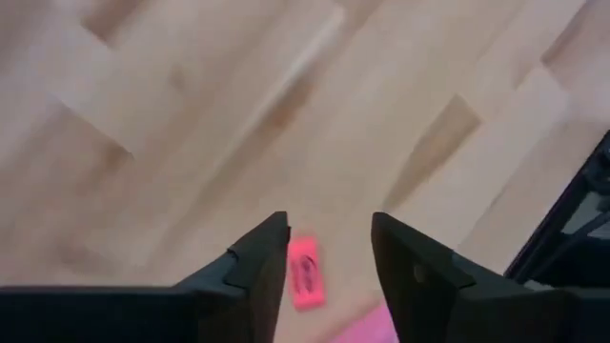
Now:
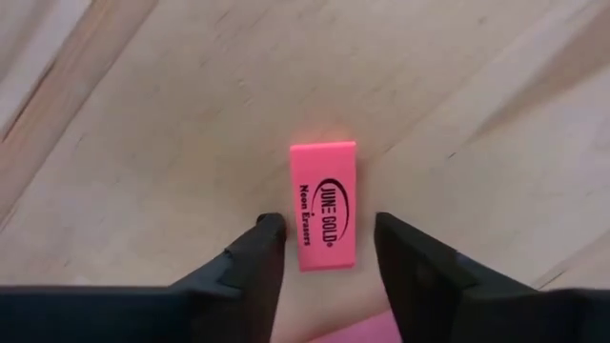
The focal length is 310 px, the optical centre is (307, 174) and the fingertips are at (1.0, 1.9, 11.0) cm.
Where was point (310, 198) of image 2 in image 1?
[296, 267]
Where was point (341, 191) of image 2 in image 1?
[312, 262]
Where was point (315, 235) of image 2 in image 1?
[301, 287]
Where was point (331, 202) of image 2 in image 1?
[307, 268]
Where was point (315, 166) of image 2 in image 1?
[298, 249]
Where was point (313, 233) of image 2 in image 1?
[300, 286]
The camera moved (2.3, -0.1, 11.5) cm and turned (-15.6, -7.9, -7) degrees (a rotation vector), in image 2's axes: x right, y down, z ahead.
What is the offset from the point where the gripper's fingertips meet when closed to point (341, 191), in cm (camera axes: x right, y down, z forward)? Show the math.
Match in image 1: (312, 262)
Lens distortion: small, but the shift is too small to rely on once the turn is undone
Depth by eye ≈ 9.9 cm
Right of the camera = (x - centre x) × depth / focal length = (341 - 307) × 9.9 / 310 = 1.1 cm
Down from the camera = (y - centre y) × depth / focal length = (191 - 174) × 9.9 / 310 = 0.5 cm
Offset = (right, down, depth) - fingertips = (1.1, 0.5, 9.9) - (1.0, 1.9, 11.0) = (0.1, -1.4, -1.1) cm
Would the fingertips close on that exact spot? maybe
